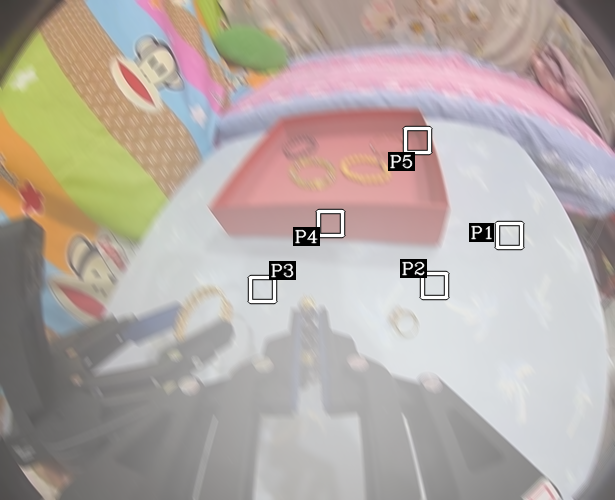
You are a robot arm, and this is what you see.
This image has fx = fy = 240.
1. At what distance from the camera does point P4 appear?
approx. 21.8 centimetres
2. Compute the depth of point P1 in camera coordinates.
approx. 18.6 centimetres
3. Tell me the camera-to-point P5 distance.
approx. 31.8 centimetres
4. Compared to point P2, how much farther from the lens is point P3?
approx. 4.3 centimetres
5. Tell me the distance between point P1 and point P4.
approx. 19.7 centimetres
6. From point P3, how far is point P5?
approx. 32.2 centimetres
